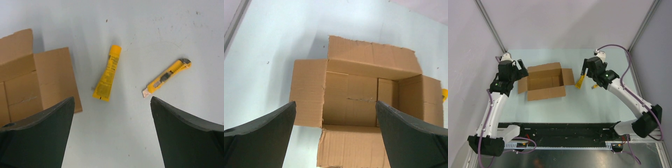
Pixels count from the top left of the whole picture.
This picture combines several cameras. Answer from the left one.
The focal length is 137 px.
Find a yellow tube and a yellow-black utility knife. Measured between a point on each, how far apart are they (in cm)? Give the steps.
Yellow tube: at (107, 73), depth ≈ 35.8 cm
Yellow-black utility knife: at (167, 77), depth ≈ 34.9 cm
Gap across the image ≈ 15.5 cm
Depth gap = 35.8 − 34.9 = 0.9 cm
Distance = √(gap across the image² + depth gap²) = √(15.5² + 0.9²) = 15.5 cm
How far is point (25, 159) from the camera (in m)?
0.071
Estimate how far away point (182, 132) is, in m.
0.081
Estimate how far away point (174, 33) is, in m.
0.363
